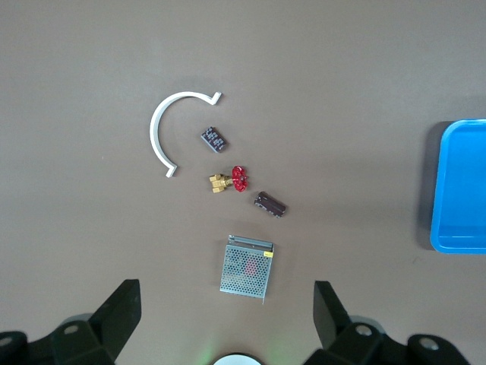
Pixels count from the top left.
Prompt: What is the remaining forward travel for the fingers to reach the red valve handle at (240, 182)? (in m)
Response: 0.418 m from the fingertips.

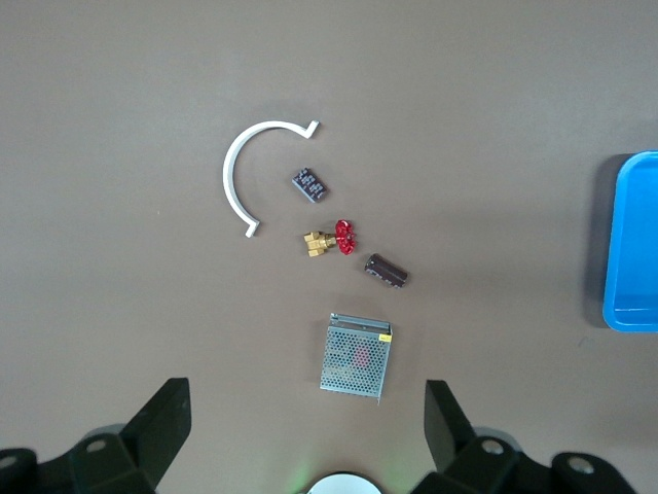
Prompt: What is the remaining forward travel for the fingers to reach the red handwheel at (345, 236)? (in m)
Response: 0.421 m from the fingertips.

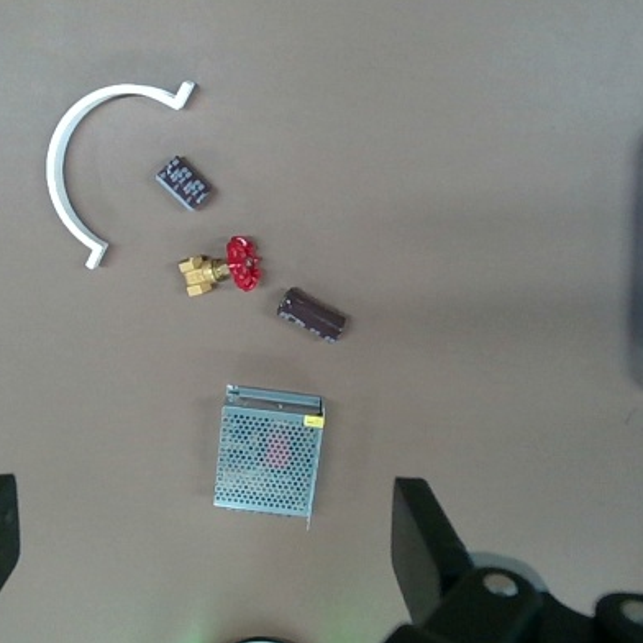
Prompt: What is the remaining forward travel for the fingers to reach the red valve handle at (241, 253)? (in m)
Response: 0.424 m from the fingertips.

